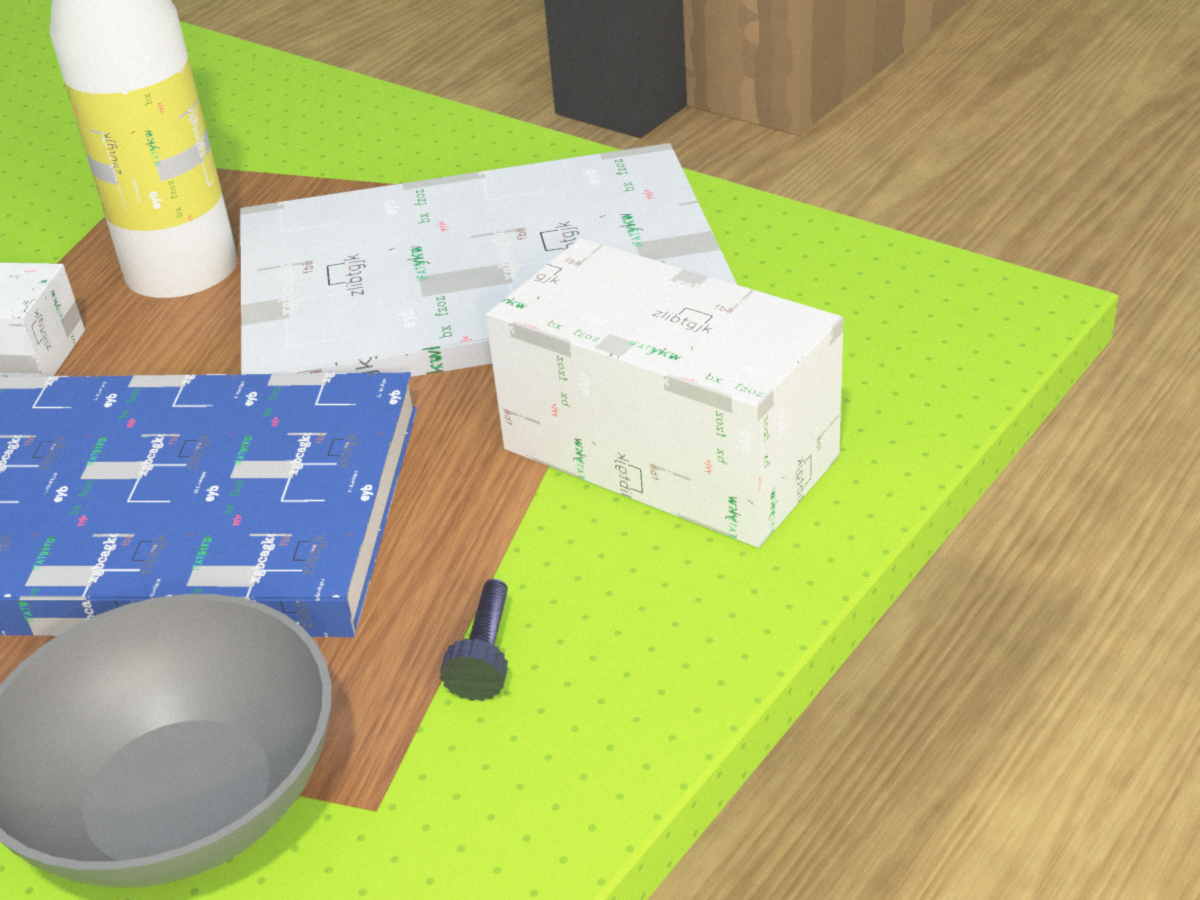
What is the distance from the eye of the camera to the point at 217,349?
2.559ft

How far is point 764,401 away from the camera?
0.598 m

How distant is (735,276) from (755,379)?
0.667ft

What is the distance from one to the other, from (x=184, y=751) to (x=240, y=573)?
7.8cm

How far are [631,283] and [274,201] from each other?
1.013ft

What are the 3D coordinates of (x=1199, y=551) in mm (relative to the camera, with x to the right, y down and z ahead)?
(634, 107, 1677)

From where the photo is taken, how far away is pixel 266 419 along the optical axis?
0.697m

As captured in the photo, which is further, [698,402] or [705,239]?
[705,239]

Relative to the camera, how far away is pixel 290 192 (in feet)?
2.952

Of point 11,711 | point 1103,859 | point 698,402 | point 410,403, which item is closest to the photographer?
point 11,711

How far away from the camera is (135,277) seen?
819 millimetres

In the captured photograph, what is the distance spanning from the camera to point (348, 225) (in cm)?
83.8

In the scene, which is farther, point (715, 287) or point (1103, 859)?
point (1103, 859)

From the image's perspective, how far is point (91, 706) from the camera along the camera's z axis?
574 mm

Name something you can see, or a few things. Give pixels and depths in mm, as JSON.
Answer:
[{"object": "box", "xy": [669, 387], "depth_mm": 616}, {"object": "book", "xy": [446, 258], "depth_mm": 805}]

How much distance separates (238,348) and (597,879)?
1.203 ft

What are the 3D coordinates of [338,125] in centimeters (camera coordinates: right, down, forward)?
(-15.9, -19.7, 96.3)

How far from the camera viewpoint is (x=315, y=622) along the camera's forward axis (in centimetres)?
61.2
